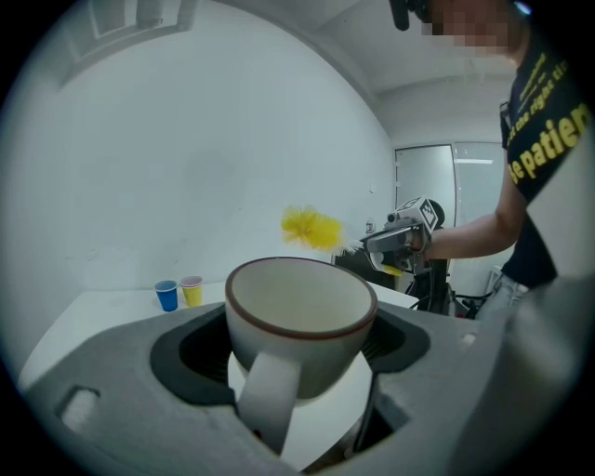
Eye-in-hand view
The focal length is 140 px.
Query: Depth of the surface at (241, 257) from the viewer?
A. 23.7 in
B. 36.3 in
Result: A
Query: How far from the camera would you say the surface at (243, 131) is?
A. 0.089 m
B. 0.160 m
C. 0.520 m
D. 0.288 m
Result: C
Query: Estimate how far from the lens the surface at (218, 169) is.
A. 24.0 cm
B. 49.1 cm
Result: B
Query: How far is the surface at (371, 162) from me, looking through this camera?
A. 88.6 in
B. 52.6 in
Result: B
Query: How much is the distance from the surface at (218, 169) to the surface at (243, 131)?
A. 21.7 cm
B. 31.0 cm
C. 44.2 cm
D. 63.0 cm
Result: A
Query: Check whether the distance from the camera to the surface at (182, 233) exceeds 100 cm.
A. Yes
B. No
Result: B
